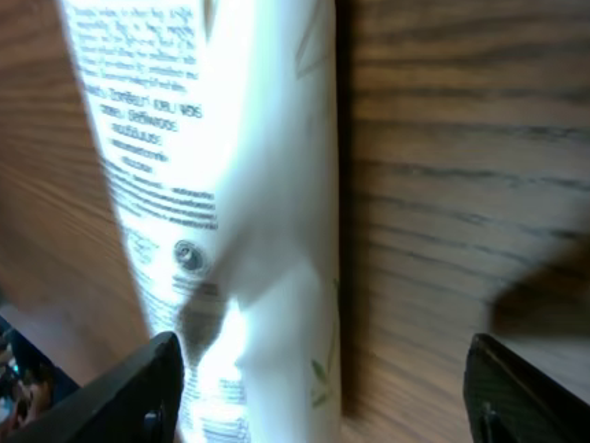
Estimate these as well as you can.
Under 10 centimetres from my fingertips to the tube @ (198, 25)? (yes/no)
yes
